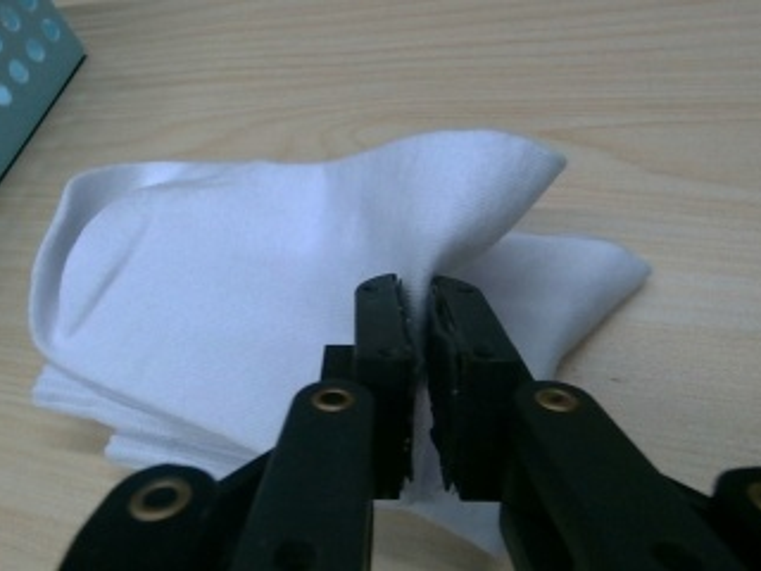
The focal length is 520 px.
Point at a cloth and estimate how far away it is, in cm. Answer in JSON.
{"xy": [205, 258], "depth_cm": 16.4}
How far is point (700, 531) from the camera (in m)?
0.047
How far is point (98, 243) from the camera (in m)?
0.177
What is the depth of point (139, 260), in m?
0.171
